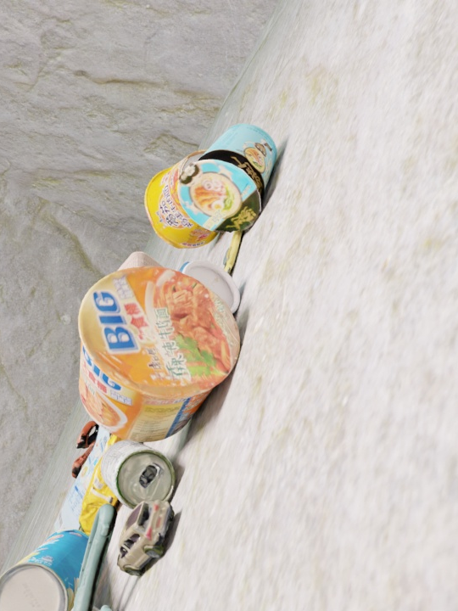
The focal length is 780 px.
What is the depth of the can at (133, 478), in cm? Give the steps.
Endpoints: (101, 474), (175, 474)
Actual size ~ 7.2 cm
Apparent size = 175 - 101 = 74 px
Distance from the camera = focal length * actual size / apparent size = 780 * 7.2 / 74 = 75.9 cm
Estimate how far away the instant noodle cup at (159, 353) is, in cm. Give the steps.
Endpoints: (156, 265), (156, 440)
Actual size ~ 16.9 cm
Apparent size = 440 - 265 = 175 px
Distance from the camera = focal length * actual size / apparent size = 780 * 16.9 / 175 = 75.3 cm
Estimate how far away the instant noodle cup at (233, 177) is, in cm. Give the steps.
Endpoints: (231, 126), (231, 232)
Actual size ~ 13.6 cm
Apparent size = 232 - 126 = 106 px
Distance from the camera = focal length * actual size / apparent size = 780 * 13.6 / 106 = 100.1 cm
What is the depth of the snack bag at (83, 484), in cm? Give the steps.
Endpoints: (107, 431), (70, 530)
Actual size ~ 15.5 cm
Apparent size = sqrt((107 - 70)**2 + (530 - 431)**2) = 106 px
Distance from the camera = focal length * actual size / apparent size = 780 * 15.5 / 106 = 114.1 cm
